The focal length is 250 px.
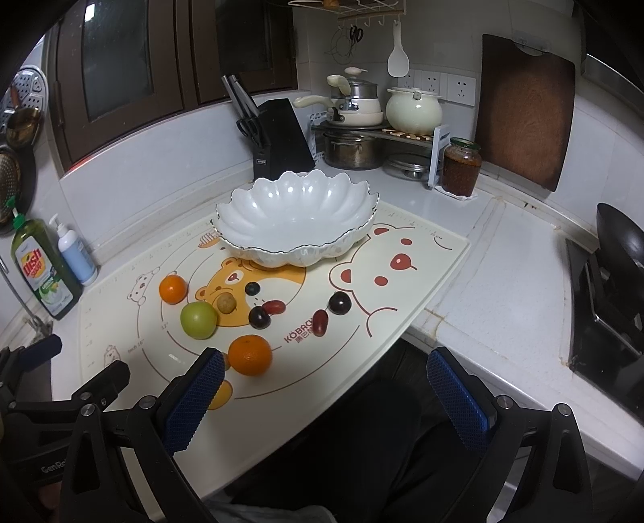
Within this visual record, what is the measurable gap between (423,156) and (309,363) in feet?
2.277

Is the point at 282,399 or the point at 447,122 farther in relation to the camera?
the point at 447,122

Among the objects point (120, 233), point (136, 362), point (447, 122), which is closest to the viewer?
point (136, 362)

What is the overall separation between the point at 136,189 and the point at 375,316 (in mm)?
599

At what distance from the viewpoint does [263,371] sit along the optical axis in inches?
9.51

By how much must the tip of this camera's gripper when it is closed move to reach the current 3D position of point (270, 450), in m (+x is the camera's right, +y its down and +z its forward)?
(-0.053, 0.130, 0.062)

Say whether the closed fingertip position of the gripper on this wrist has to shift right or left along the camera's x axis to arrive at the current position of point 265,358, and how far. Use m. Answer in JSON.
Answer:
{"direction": "left", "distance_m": 0.062}

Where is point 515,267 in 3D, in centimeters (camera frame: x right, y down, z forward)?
(35.0, -1.7, 35.8)

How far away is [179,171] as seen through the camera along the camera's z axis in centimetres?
51.2

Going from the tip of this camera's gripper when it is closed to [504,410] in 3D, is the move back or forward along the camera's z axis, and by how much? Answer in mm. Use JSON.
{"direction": "back", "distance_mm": 71}

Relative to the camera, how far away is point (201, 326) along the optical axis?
0.876 ft

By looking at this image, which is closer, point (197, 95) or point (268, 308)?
point (268, 308)

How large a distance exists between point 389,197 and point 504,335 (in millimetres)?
403

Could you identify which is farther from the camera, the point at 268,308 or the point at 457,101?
the point at 457,101

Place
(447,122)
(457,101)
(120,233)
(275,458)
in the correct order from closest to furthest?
(275,458) → (120,233) → (457,101) → (447,122)

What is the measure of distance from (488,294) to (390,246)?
0.601 ft

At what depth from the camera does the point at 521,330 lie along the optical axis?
26.5 centimetres

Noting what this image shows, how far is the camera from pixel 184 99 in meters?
0.456

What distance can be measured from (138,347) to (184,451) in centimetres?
17.6

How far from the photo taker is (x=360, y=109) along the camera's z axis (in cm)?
57.5

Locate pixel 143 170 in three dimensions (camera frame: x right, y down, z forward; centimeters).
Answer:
(-43.6, -25.5, 43.7)

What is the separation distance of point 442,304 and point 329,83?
51.8 centimetres

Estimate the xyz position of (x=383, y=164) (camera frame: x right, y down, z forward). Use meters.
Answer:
(0.185, -0.357, 0.717)

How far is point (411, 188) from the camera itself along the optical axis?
594 mm

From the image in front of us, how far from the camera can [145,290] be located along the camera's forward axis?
36.0 cm

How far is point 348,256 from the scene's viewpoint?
39.4 cm

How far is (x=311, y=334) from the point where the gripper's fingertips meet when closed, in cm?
16.6
